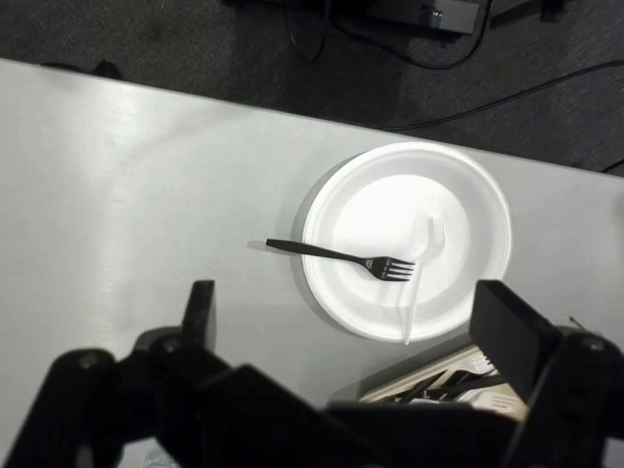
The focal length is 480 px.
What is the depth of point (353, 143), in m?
0.518
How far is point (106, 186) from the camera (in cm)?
52.1
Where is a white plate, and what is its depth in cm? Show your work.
Pixel: (383, 202)
Opposite edges: (329, 315), (480, 164)
Size in pixels = √((480 − 329)² + (315 − 164)²) = 214 px
Actual size ≈ 22.8 cm
Depth = focal length × actual size ÷ size in pixels = 480 × 22.8 ÷ 214 = 51.1 cm
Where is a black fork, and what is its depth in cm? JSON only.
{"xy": [340, 256], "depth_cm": 52.5}
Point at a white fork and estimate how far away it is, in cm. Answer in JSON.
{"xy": [415, 299], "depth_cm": 55.2}
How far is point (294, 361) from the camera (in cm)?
57.4
